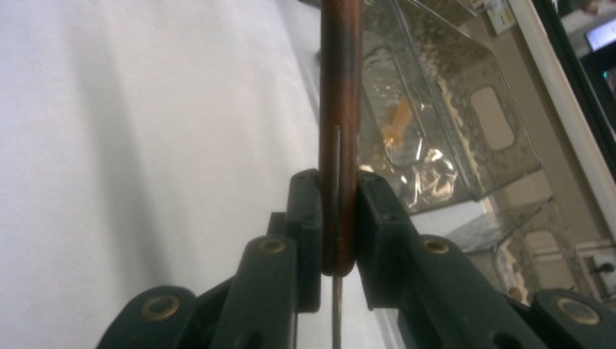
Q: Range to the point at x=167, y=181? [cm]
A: Maybe 14.7cm.
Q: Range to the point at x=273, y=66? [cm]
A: Maybe 22.3cm.
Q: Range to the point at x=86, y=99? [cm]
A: Maybe 13.4cm.
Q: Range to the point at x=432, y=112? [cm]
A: Maybe 19.7cm.
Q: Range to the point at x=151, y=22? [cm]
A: Maybe 16.8cm.
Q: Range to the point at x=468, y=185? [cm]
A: Maybe 18.8cm.
